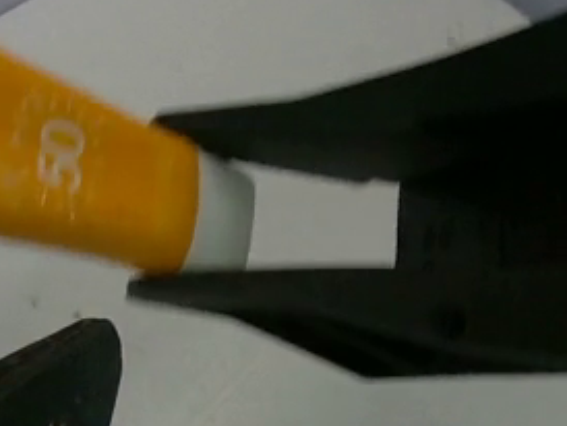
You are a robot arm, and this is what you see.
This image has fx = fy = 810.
From where the picture was taken, pixel column 555, row 333 is about 15cm away.
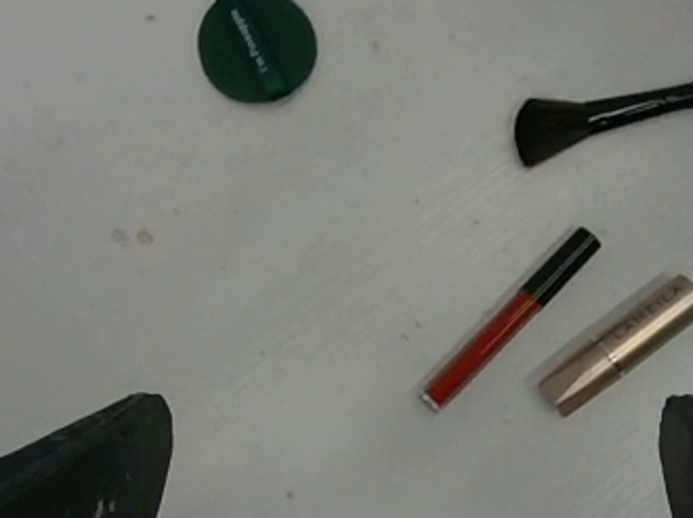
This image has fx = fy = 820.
From where the picture was taken, pixel column 635, row 179 is about 36cm away.
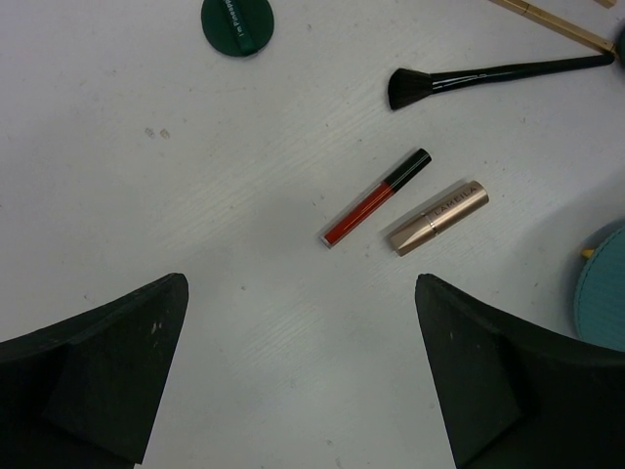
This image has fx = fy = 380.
From where the picture was taken, pixel column 570, row 314 is about 32cm away.
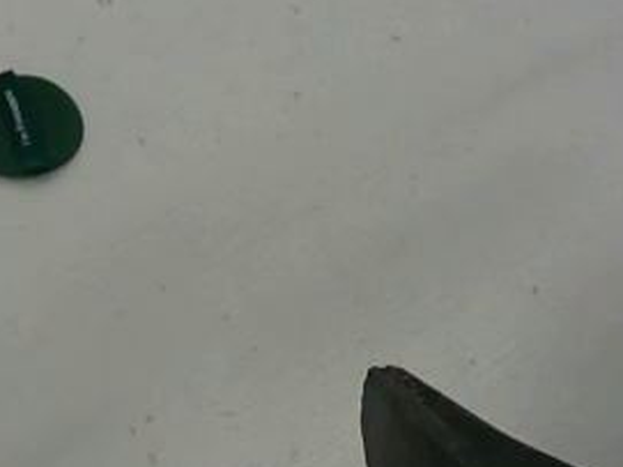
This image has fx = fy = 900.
From where the picture was taken, pixel column 228, row 70 is about 42cm away.
